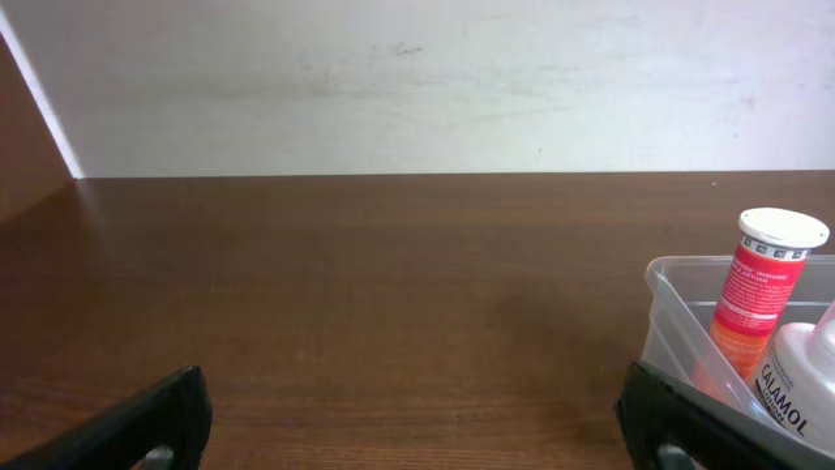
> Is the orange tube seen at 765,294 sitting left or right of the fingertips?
right
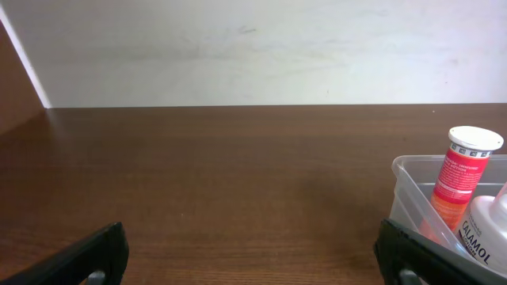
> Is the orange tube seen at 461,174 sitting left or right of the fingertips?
right
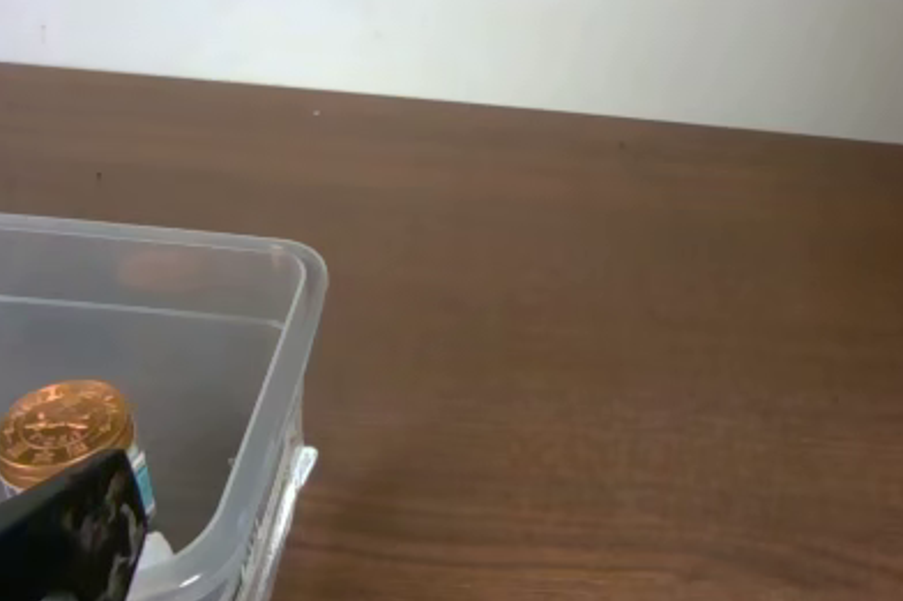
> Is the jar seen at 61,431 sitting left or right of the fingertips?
left
